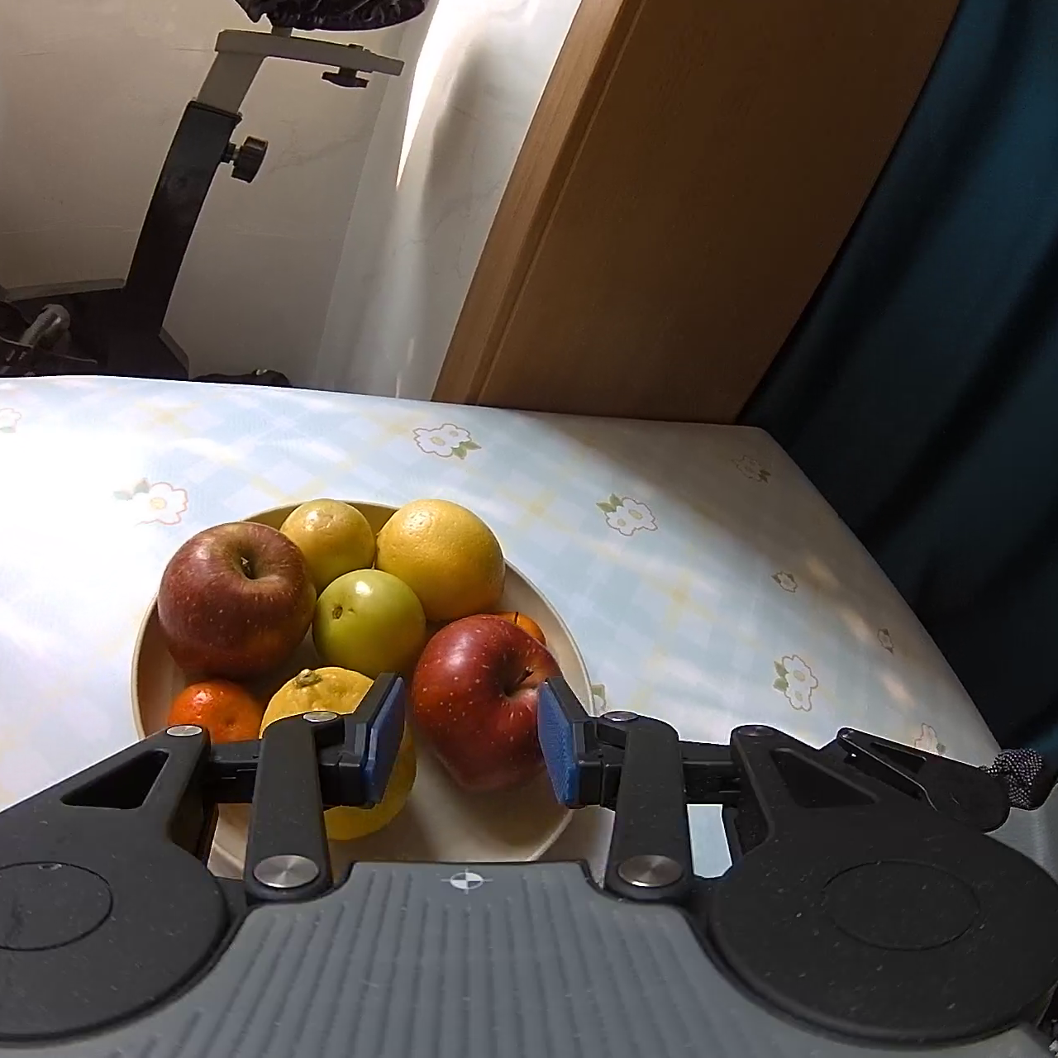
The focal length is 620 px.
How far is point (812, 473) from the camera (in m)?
0.613
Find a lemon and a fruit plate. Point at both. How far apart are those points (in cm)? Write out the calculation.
Lemon: pixel (436, 545), depth ≈ 26.7 cm
Fruit plate: pixel (440, 824), depth ≈ 23.0 cm
Difference in the image plane ≈ 11.2 cm
Depth difference = 26.7 - 23.0 = 3.7 cm
Straight-line distance = √(difference in the image plane² + depth difference²) = √(11.2² + 3.7²) = 11.8 cm
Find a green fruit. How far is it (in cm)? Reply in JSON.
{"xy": [366, 616], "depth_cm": 23.7}
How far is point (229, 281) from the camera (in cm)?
89.6
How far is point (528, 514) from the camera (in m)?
0.388
